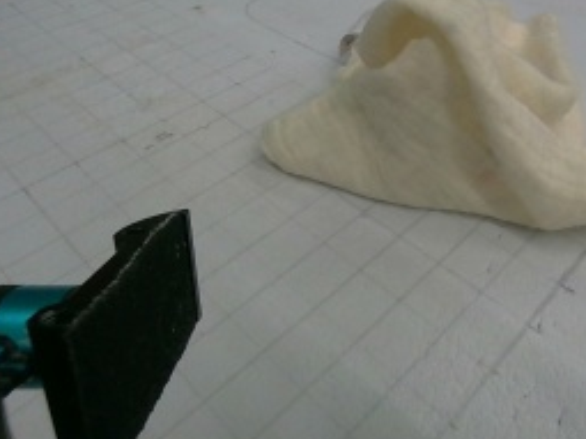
Operator: delta depth the point at column 129, row 49 vs the point at column 145, row 113? Reply in plain English.
Robot: My estimate is 49 mm.
Operator: delta depth the point at column 332, row 325 vs the point at column 531, row 391? Reply in plain English.
Robot: My estimate is 23 mm.
Operator: delta depth the point at column 72, row 8 vs the point at column 134, row 304? Reply in plain English.
Robot: My estimate is 282 mm.
Operator: From this vantage point, how far off is the point at column 136, row 208? Reply in plain English.
Robot: 219 mm, roughly.
